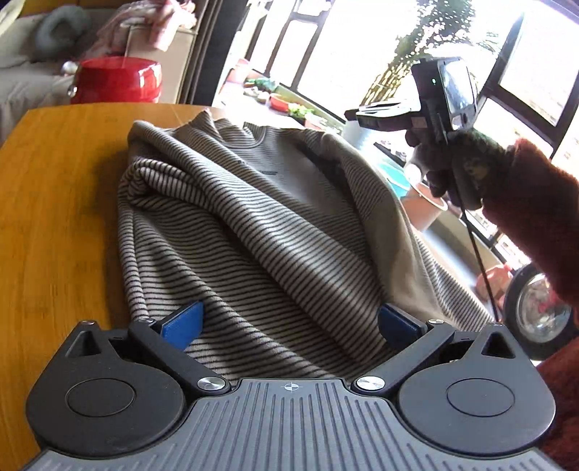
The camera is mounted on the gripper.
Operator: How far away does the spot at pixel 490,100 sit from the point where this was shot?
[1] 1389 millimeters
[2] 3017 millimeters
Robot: [1] 1389 millimeters
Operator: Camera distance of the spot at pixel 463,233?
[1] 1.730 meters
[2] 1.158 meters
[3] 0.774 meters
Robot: [1] 1.730 meters
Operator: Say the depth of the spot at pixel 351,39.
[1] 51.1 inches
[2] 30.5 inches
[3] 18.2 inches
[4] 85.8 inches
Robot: [4] 85.8 inches
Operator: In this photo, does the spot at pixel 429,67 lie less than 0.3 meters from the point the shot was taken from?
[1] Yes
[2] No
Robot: [1] Yes
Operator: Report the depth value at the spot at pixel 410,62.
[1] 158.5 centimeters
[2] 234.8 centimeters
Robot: [1] 158.5 centimeters
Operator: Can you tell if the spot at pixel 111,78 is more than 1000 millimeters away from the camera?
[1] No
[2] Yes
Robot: [1] No
